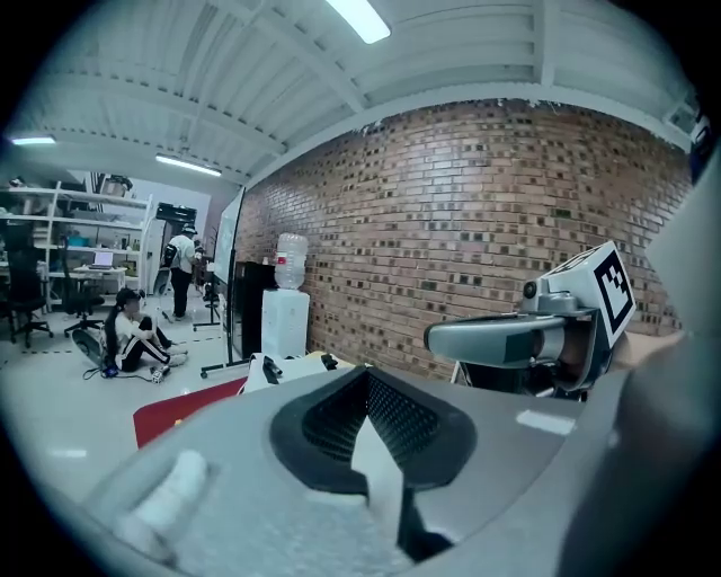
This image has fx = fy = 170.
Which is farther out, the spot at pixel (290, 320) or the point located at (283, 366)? The spot at pixel (290, 320)
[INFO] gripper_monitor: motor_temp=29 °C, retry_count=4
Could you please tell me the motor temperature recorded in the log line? 29 °C
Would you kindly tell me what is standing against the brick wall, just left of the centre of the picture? A water dispenser
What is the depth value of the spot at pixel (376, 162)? 117.7 cm
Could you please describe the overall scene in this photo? This is a wide, fisheye view of an indoor workspace with a patterned brick wall and a white ceiling with strip lights. Gripper parts fill the foreground, with a black-and-white marker on the right. In the background on the left, one person sits on the floor and another stands near shelves and office chairs.
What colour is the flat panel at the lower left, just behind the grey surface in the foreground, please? Red
